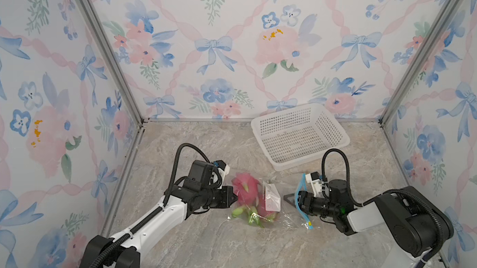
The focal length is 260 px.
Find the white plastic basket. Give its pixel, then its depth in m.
(295, 137), 1.156 m
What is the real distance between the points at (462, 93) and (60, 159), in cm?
124.0
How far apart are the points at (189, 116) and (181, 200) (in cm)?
71.6
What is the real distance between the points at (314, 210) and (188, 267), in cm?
44.6
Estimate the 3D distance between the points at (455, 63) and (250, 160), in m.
0.787
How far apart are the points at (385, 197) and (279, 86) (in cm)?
70.3
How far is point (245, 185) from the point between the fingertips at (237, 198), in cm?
5.3
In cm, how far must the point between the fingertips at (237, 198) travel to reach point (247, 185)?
5.9
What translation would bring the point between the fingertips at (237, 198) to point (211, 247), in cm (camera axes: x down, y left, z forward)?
16.6, 8.6, 0.1
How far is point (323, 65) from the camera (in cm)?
104.4
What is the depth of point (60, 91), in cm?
73.6
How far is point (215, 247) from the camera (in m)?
0.857
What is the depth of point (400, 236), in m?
0.517
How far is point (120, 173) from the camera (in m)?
1.092
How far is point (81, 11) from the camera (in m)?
0.832
